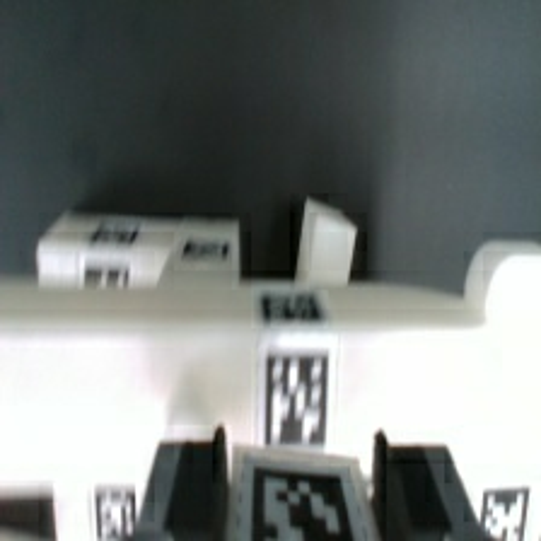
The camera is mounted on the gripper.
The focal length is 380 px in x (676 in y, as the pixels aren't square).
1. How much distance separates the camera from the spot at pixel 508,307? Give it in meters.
0.136 m.
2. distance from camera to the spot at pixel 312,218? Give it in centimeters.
It's roughly 19.4 cm from the lens.
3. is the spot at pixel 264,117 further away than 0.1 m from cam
yes
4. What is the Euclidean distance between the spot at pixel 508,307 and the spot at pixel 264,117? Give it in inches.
They're about 4.9 in apart.
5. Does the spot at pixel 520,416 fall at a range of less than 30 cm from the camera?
yes
